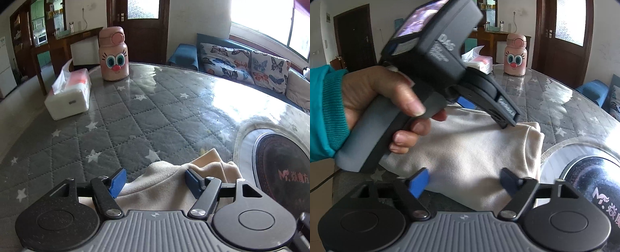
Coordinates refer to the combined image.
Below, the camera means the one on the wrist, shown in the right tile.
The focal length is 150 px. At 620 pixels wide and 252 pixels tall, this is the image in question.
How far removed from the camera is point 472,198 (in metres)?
0.136

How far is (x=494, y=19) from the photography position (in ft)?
7.468

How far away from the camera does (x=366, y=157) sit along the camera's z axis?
4.36 inches

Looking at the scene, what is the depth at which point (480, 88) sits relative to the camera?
0.390 ft

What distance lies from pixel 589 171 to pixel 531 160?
0.416 feet

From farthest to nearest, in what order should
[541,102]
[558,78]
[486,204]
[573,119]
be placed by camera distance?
[558,78], [541,102], [573,119], [486,204]

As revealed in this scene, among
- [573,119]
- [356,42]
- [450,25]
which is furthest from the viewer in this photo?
[356,42]

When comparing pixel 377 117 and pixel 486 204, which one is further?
pixel 486 204

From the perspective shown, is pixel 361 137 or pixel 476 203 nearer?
pixel 361 137

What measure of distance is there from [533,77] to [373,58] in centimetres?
434.3

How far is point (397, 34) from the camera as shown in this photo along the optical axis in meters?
0.110

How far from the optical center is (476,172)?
0.515 ft

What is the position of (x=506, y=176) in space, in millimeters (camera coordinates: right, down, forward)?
(34, 41, 114)

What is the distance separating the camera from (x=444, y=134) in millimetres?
205

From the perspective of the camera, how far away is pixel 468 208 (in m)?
0.146

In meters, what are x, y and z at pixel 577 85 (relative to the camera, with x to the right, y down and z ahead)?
(1.471, -0.554, 1.500)

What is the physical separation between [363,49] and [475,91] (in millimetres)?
4538

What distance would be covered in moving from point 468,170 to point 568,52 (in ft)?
7.497

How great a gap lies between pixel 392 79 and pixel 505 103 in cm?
10.0

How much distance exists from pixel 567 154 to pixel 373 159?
272 mm

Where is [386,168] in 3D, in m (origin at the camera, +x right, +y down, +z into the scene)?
(-0.103, 0.054, 0.171)

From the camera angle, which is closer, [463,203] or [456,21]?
[456,21]

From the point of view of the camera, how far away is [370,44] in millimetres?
3038
